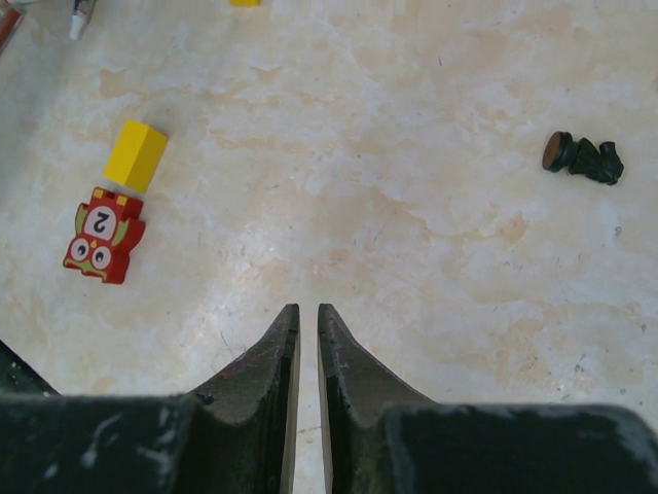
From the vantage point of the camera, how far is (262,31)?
1.154ft

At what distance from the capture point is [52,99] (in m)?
0.405

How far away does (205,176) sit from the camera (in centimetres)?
34.6

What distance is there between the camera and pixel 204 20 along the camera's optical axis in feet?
1.211

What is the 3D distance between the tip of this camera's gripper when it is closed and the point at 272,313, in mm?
170

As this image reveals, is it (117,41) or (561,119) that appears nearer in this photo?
(561,119)

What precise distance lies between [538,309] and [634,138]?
117mm

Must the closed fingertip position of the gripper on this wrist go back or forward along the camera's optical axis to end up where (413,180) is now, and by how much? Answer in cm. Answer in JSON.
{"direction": "forward", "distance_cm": 15.1}

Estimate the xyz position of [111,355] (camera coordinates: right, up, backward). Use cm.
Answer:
(-17.2, -8.6, -34.5)

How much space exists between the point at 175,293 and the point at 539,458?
334 millimetres

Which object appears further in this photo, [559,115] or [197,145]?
[197,145]

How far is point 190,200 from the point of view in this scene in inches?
13.63

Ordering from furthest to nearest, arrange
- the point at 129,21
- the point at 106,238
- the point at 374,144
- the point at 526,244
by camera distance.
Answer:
the point at 129,21, the point at 106,238, the point at 374,144, the point at 526,244

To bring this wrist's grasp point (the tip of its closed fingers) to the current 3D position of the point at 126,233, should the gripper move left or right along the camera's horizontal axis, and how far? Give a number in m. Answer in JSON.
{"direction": "left", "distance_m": 0.150}

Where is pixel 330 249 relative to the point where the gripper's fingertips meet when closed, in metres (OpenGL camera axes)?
(0.008, 0.020, -0.160)

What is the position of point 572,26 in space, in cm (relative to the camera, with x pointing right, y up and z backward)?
(15.6, 14.2, -28.7)

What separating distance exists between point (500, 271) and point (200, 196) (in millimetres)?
223

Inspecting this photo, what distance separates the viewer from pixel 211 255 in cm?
33.4

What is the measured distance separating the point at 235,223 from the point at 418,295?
14.4 cm

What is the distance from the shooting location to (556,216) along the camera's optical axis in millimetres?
272

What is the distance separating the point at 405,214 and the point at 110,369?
0.256m

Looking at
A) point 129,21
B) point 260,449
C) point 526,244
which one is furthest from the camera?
point 129,21

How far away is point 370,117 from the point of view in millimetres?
315

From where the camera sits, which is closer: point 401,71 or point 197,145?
point 401,71

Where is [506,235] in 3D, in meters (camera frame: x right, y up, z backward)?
(0.110, 0.007, -0.279)

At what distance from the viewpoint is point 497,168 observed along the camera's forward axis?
0.939ft

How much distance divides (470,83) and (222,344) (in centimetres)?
25.0
